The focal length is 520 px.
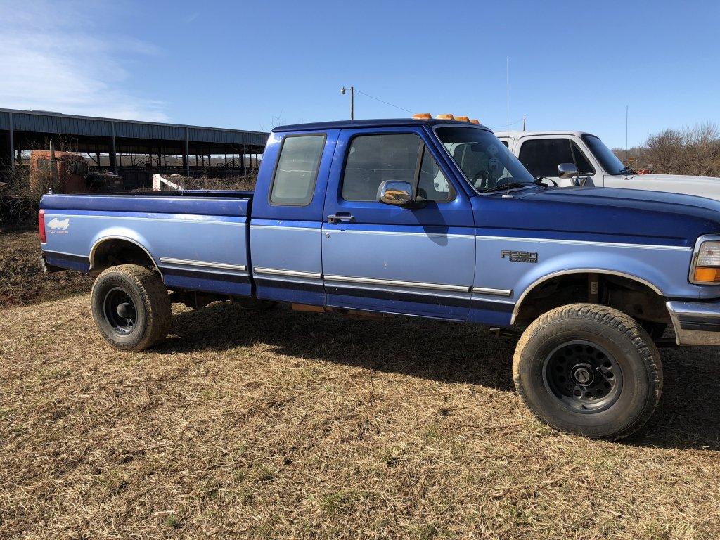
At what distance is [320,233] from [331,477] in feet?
6.16

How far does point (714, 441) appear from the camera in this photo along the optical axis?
3.34 metres

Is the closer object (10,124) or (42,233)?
(42,233)

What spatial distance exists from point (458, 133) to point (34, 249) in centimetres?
907

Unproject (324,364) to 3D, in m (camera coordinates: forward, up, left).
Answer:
(4.76, -0.86, 0.32)

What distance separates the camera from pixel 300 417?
12.3 ft

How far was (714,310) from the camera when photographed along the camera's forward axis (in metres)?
3.06

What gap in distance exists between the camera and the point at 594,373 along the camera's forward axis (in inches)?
135

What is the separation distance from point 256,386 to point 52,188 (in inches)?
499

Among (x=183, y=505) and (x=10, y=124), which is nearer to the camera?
(x=183, y=505)

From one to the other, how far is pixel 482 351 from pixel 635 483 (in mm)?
2247

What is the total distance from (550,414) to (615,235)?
4.06ft

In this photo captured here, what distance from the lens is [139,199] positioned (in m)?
5.03

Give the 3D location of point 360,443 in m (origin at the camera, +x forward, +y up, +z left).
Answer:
(3.37, -1.12, 0.00)

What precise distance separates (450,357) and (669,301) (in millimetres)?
2130

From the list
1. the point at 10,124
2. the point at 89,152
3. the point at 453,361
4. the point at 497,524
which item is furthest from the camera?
the point at 89,152

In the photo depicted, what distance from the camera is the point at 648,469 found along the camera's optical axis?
3.04 metres

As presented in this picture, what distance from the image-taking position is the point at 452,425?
361 cm

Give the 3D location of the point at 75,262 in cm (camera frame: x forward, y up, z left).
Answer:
(545, 8, 297)

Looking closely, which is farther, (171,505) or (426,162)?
(426,162)

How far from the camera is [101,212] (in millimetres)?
5199

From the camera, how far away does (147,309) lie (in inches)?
194

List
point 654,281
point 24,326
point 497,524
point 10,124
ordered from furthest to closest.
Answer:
point 10,124, point 24,326, point 654,281, point 497,524
